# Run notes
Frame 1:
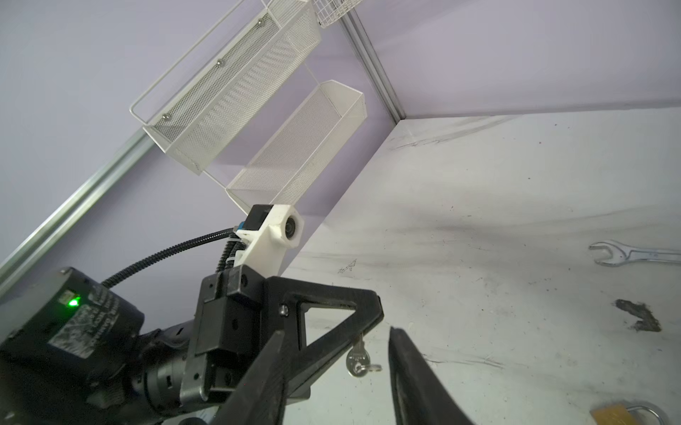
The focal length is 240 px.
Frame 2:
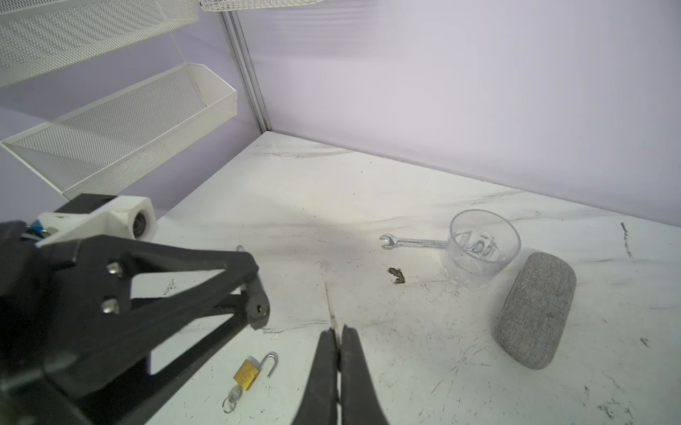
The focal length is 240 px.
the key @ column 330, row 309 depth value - 347 mm
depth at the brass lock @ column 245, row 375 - 310 mm
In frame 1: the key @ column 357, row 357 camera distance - 145 mm
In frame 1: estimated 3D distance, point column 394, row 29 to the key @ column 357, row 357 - 623 mm
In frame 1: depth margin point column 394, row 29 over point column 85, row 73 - 156 mm
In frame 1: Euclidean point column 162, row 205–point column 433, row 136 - 612 mm
